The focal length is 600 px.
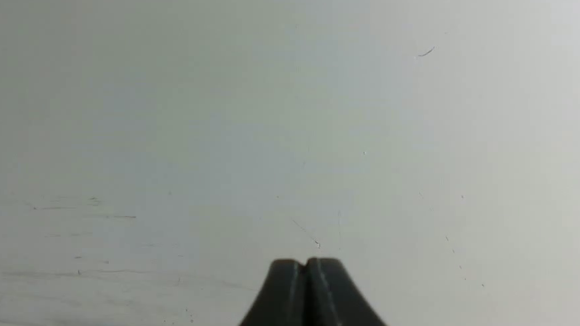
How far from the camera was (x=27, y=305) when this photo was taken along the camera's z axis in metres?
1.034

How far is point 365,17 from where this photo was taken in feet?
2.654

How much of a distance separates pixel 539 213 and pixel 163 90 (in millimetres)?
552

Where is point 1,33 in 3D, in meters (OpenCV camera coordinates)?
(-0.460, -0.207, 0.960)

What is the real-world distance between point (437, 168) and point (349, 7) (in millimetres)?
248

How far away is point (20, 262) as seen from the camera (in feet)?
3.357

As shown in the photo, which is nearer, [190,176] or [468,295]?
[468,295]

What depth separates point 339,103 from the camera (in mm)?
838

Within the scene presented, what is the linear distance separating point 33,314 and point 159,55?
0.501 metres

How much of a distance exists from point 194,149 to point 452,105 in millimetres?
380

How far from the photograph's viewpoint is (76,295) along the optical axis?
1.007m

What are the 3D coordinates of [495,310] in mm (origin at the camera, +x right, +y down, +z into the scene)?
(273, 196, 815)

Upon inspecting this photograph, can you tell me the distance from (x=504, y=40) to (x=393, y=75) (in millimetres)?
145

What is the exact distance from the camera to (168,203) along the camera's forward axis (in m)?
0.935

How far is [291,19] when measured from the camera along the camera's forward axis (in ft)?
2.746

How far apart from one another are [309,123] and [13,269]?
22.67 inches

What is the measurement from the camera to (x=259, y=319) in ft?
0.301

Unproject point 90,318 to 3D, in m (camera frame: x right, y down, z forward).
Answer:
(-0.329, 0.256, 1.007)

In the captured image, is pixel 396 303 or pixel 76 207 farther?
pixel 76 207

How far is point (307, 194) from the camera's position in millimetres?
875

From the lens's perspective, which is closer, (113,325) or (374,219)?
(374,219)
